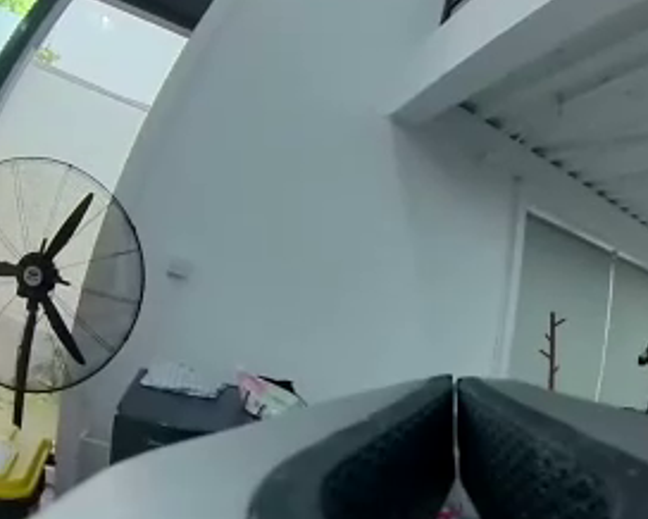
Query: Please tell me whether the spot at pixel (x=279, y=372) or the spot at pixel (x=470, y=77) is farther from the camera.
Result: the spot at pixel (x=279, y=372)
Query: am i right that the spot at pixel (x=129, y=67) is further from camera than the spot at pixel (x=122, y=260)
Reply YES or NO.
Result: YES
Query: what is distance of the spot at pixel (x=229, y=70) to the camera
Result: roughly 2.17 m
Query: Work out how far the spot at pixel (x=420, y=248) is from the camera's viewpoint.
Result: roughly 2.51 m
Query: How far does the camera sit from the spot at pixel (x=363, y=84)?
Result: roughly 2.44 m
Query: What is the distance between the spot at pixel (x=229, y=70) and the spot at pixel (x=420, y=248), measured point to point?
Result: roughly 1.75 m
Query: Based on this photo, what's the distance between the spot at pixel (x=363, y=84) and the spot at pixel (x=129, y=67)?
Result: roughly 1.70 m
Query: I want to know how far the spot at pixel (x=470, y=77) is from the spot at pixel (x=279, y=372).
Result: roughly 2.01 m
